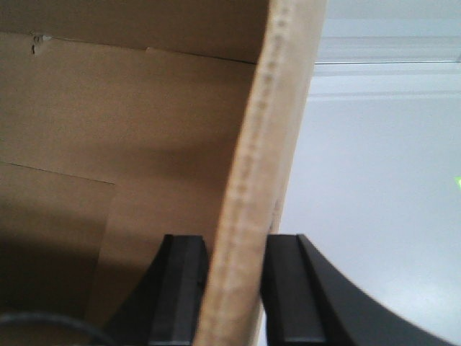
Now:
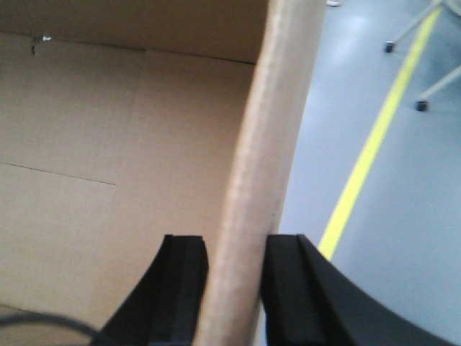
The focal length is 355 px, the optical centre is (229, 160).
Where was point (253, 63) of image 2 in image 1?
[253, 63]
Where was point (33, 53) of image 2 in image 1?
[33, 53]
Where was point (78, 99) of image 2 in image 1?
[79, 100]
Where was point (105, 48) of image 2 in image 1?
[106, 49]
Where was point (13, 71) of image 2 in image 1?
[14, 71]
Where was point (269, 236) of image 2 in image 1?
on the gripper
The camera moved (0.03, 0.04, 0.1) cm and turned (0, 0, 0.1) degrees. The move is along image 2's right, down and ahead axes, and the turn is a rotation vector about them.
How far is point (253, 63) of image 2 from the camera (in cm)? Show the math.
Match in image 1: (253, 63)
Lens distortion: small
Corrected for the turn = (253, 63) rotated by (0, 0, -0.1) degrees = (253, 63)
Parallax in x = 253 - 253 = 0 px, too small to triangulate
Depth by eye ≈ 30.0 cm
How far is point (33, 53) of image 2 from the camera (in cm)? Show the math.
Match in image 1: (33, 53)
Lens distortion: small
Corrected for the turn = (33, 53) rotated by (0, 0, -0.1) degrees = (33, 53)
Parallax in x = 33 - 33 = 0 px, too small to triangulate
Depth by eye ≈ 34.3 cm
